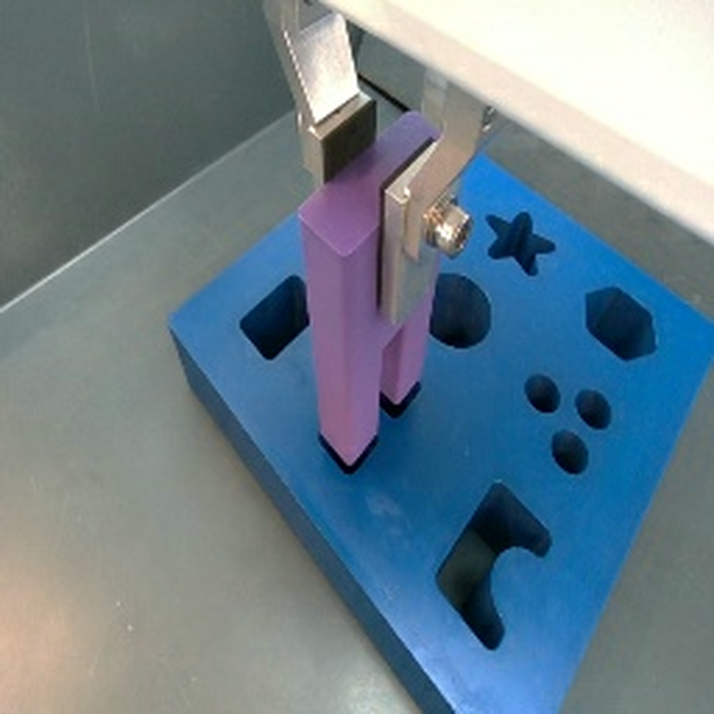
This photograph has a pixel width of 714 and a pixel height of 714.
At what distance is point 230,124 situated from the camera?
386 mm

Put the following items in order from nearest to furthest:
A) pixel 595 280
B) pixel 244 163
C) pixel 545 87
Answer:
pixel 545 87, pixel 595 280, pixel 244 163

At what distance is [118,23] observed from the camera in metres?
0.30

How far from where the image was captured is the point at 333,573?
21.4 cm

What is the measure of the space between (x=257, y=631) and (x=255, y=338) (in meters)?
0.12

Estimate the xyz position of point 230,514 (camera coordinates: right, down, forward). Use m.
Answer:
(-0.068, 0.067, 0.247)

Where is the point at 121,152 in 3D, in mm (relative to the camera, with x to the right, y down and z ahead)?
(-174, -117, 330)

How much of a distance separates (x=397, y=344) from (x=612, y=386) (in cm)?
13.1

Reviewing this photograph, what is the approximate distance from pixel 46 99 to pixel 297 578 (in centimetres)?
28.2

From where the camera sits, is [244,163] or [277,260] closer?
[277,260]

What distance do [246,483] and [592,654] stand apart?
196 millimetres

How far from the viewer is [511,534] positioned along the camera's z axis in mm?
221

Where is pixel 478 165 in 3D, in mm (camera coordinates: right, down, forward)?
(94, -104, 314)

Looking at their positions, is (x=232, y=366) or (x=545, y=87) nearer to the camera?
(x=545, y=87)

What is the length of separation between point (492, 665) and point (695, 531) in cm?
16.5

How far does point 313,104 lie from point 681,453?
11.25 inches

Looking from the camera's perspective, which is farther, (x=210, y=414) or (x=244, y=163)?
(x=244, y=163)

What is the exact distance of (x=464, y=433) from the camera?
0.22 meters

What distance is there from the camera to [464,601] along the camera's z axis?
0.751ft

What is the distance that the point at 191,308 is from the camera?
0.808 ft

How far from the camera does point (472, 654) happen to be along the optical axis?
0.17 m

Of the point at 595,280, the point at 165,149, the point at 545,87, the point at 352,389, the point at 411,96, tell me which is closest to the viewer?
the point at 545,87

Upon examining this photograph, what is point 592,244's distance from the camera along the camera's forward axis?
0.28 m
